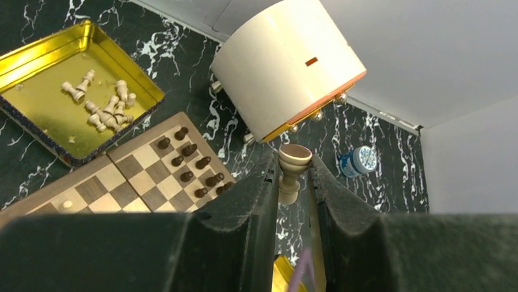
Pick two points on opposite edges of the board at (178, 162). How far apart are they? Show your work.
Physical span ≈ 13.8 cm
Endpoints: (138, 193), (206, 142)
Span in pixels = √((206 − 138)² + (193 − 142)²) = 85 px
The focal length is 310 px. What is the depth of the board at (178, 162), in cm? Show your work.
Depth = focal length × physical span ÷ span in pixels = 310 × 13.8 ÷ 85 = 50.3 cm
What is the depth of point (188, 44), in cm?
64.3
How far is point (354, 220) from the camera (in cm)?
7.3
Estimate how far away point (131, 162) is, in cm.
47.4
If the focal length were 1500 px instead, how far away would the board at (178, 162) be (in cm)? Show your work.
Depth = focal length × physical span ÷ span in pixels = 1500 × 13.8 ÷ 85 = 243.5 cm
